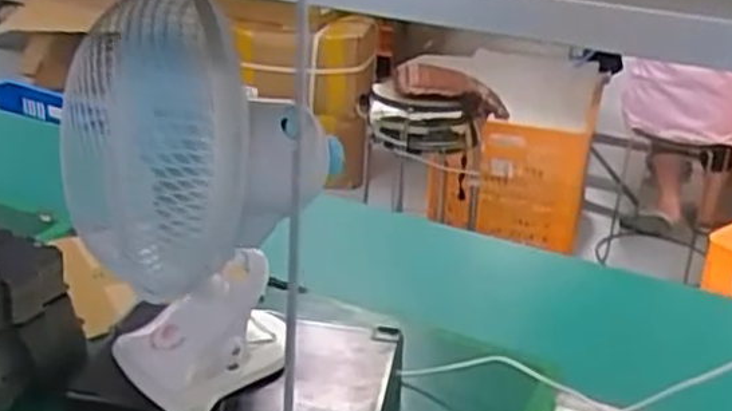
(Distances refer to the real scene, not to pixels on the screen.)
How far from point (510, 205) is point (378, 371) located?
2043 mm

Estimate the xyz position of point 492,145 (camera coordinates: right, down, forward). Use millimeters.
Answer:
(371, -177, 2641)

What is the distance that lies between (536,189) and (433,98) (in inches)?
23.45

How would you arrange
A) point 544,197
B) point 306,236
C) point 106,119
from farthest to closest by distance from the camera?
point 544,197 > point 306,236 > point 106,119

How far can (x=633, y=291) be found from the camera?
3.396 feet

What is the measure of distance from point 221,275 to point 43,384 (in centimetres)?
21.9

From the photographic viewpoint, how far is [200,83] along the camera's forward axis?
51.9 cm

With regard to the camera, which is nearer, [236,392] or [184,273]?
[184,273]

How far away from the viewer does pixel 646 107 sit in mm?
2606

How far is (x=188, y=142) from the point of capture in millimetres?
528

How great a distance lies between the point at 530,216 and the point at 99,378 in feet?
7.099

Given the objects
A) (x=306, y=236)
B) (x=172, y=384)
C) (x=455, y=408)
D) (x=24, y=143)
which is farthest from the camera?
(x=24, y=143)

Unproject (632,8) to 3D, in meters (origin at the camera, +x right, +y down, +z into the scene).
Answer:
(0.083, -0.062, 0.282)

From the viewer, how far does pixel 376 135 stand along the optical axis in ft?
7.886

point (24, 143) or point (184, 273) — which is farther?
point (24, 143)

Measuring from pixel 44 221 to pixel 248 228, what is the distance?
1.840 feet

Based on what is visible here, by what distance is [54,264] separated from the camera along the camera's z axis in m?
0.790

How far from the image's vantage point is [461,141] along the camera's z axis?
233.9 centimetres

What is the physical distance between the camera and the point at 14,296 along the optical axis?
750 millimetres

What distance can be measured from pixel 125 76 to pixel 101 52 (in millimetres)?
21

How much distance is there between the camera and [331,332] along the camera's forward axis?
0.809m

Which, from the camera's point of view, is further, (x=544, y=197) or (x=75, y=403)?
(x=544, y=197)

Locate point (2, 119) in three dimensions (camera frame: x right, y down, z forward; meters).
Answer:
(-0.619, -0.146, 1.519)
